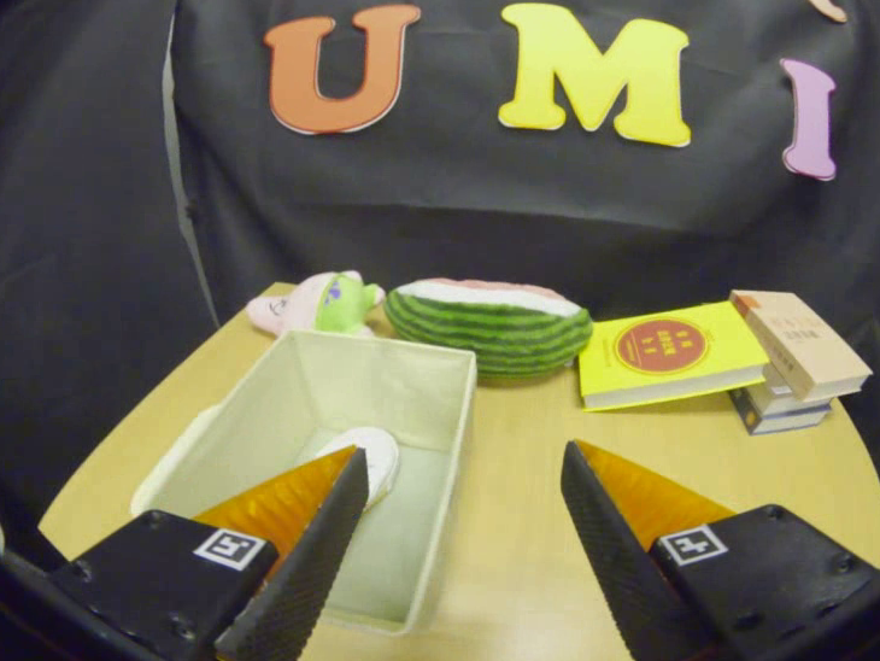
Scanning sideways across the image, starting from which edge, right or left, would the yellow book turn up later?
A: right B: left
B

Is the list [the green striped watermelon plush, the yellow book] already sorted by image x from largest to smallest, with x growing rightward?
A: no B: yes
A

